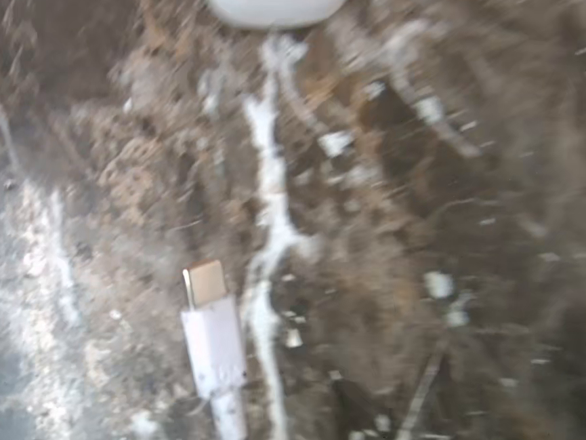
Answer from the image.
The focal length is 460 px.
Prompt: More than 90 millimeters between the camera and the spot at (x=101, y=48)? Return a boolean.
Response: True

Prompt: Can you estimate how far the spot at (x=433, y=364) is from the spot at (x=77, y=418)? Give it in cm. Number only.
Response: 12.9

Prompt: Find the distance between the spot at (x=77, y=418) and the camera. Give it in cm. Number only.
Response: 14.7

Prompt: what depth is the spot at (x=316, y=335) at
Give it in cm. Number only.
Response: 16.6

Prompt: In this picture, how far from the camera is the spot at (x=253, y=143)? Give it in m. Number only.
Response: 0.176

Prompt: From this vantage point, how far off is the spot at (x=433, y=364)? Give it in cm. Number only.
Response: 17.0

